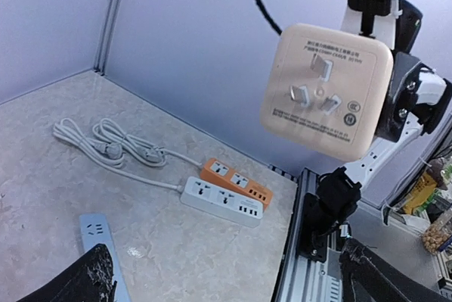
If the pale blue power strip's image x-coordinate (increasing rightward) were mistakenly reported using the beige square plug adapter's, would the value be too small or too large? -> too large
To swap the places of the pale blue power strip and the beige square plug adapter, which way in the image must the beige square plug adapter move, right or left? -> left
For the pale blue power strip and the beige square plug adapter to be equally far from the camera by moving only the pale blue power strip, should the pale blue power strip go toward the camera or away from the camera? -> toward the camera
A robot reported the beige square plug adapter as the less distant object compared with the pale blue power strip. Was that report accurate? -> yes
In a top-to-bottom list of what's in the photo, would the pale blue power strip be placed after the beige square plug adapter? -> yes
